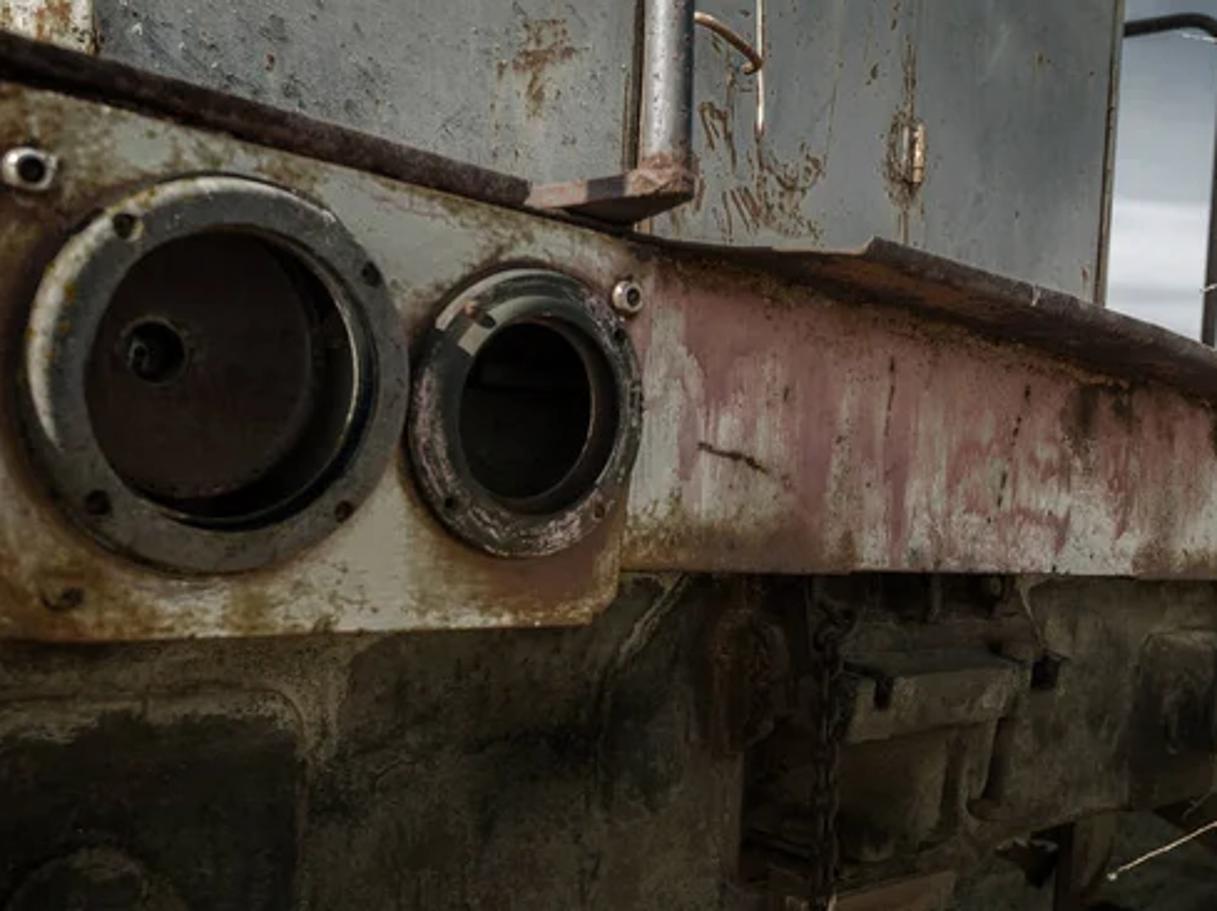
Query: Across, is the dark circular hole near <225, 379> bigger than 0.3 feet?
Result: yep
Query: will need to grip the metal rim near <80, 327>, how wide is it
Result: 0.8 feet
Query: With the gripper opened to 1 foot, will the round metal flange near <210, 377> fit between the fingers?
Result: yep
Query: Which has the lower depth value, the metal rim near <80, 327> or the rusty shelf edge near <1021, 317>?
Result: the metal rim
Query: How far apart are the rusty shelf edge near <1021, 317> and the round metal flange near <210, 377> in real space, point to point?
Result: 2.6 feet
